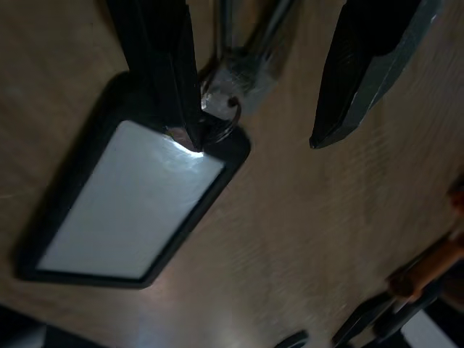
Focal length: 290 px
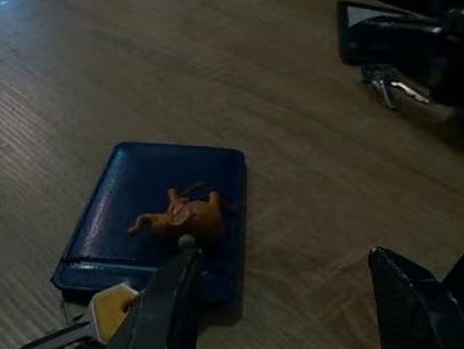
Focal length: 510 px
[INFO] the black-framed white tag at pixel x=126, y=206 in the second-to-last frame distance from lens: 13.1 cm
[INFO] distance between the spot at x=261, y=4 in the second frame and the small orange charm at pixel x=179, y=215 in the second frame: 32.9 cm
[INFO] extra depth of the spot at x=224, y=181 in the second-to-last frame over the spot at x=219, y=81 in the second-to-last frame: 3.3 cm
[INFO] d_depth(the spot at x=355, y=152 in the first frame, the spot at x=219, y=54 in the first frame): 8.0 cm
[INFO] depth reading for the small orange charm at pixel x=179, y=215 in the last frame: 21.2 cm
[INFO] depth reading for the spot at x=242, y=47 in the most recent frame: 40.3 cm
